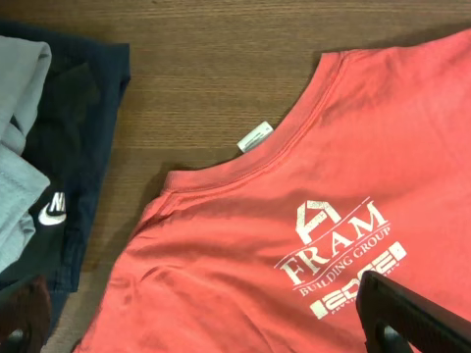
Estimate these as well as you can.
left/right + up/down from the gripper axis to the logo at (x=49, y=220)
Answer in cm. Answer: 11.5 left and 6.0 down
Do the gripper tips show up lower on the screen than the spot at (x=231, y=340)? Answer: no
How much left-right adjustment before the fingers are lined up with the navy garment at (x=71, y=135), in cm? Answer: 10.0 left
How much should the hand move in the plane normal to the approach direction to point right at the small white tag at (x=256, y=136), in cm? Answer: 4.6 right and 2.1 down
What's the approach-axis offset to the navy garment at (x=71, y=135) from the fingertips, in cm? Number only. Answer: 15.6
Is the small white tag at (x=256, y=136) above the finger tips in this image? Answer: yes
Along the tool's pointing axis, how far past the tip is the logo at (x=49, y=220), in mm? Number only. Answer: 126
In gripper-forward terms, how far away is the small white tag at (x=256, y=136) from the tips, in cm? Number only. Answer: 20.0
